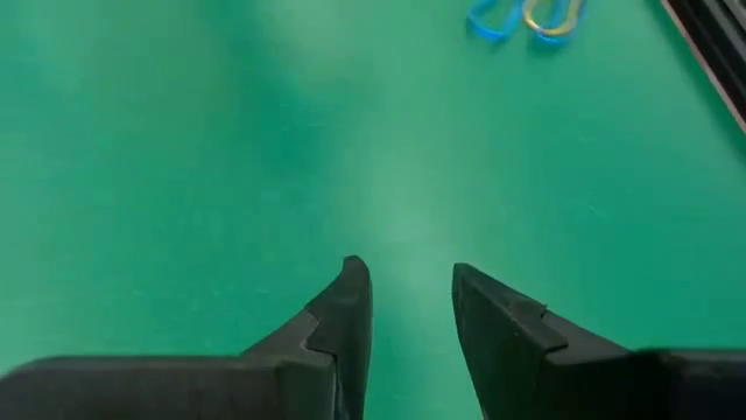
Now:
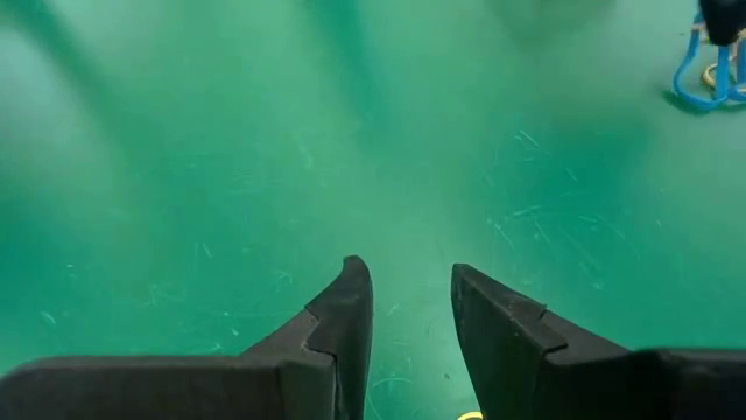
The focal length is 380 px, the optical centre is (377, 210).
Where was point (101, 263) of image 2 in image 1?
out of view
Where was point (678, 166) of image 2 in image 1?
[474, 129]
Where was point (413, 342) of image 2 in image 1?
[189, 321]
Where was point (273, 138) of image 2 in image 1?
[67, 118]
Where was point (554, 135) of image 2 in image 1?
[357, 100]
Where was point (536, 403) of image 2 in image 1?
on the gripper
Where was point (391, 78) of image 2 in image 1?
[197, 38]
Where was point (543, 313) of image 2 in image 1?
on the gripper
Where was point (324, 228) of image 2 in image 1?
[115, 216]
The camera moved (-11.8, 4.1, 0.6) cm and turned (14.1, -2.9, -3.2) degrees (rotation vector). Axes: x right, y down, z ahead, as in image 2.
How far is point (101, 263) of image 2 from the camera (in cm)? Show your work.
Match in image 1: out of view, so can't triangulate
Depth: about 21.3 cm
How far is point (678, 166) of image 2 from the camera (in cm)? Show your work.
Match in image 1: (474, 129)
Lens distortion: small
With the camera's turn undone = (474, 129) rotated by (-14.1, 2.9, 3.2) degrees = (494, 229)
Disparity in x = 494 - 678 = -184 px
Pixels from centre = 494 - 377 = 117 px
Depth = (focal length * move right - pixels from centre * move ahead) / disparity = (380 * (-11.8) - 117 * 0.6) / (-184) = (-4484 - 70.2) / (-184) = -4554.2 / (-184) = 24.8 cm
